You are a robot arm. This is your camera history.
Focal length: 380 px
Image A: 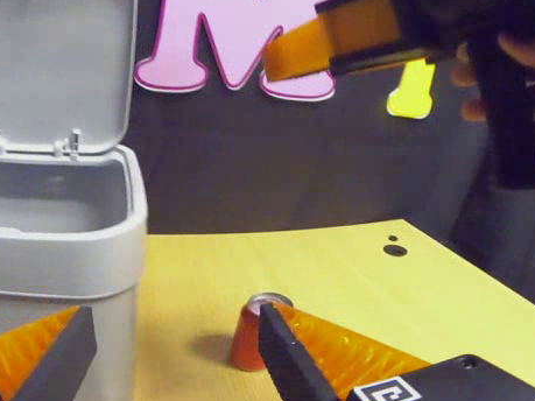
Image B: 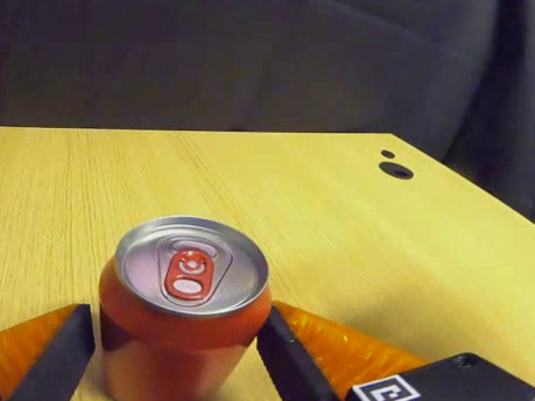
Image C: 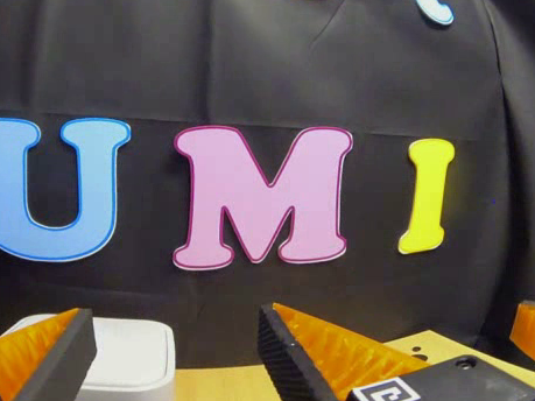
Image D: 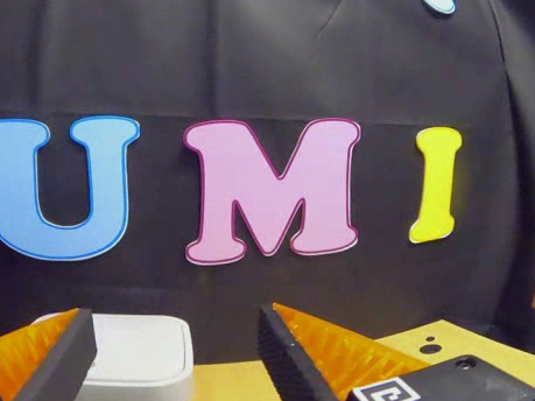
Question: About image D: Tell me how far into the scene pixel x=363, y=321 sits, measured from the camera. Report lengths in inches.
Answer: 33.4

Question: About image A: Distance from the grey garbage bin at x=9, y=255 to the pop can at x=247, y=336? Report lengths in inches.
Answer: 12.3

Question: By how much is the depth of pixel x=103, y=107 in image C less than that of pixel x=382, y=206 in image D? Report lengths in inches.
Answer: 7.4

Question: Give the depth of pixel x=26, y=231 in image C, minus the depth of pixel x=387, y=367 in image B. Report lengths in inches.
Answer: 19.4

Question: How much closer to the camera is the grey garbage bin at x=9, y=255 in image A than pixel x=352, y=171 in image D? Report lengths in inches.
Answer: 23.7

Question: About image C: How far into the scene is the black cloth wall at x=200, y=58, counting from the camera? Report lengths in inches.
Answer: 25.1

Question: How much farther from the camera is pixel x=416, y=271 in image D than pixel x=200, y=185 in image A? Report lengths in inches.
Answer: 7.2

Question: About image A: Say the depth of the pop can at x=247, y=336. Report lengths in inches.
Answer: 16.1

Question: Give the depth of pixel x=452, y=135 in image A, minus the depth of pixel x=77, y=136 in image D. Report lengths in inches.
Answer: 10.0

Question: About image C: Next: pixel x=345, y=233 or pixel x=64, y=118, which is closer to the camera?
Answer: pixel x=64, y=118

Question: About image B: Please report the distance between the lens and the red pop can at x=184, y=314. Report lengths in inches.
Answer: 4.1

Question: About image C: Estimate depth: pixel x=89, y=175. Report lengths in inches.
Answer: 24.1

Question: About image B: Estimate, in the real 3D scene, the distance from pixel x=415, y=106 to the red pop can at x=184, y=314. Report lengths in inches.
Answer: 27.2

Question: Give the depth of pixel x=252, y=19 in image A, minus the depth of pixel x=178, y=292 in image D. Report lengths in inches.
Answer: -7.5

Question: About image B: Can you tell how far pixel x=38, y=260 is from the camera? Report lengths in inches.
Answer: 9.0

